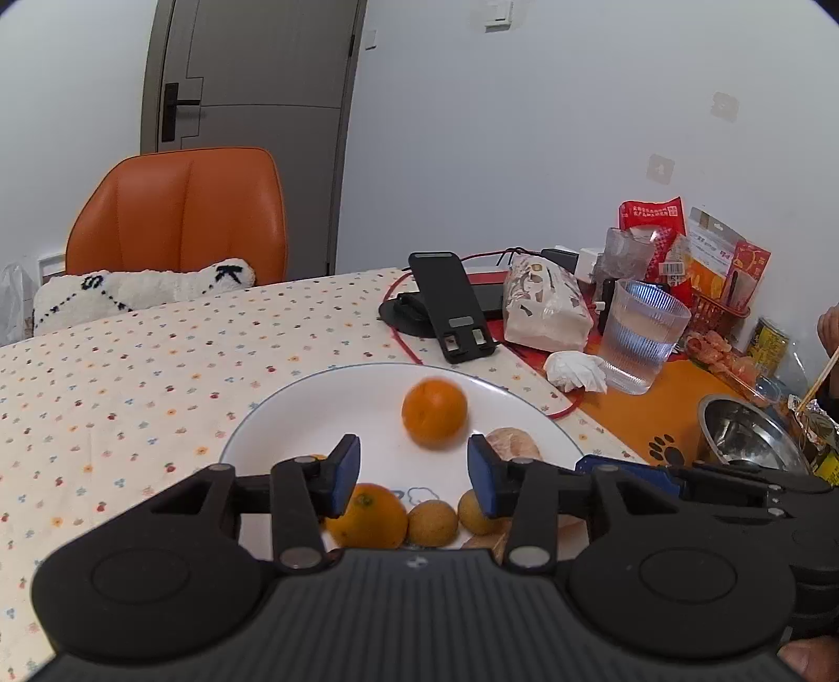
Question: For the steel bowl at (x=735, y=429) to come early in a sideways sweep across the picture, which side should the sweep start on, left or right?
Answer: Right

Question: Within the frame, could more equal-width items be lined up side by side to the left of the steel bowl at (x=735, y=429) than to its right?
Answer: Yes

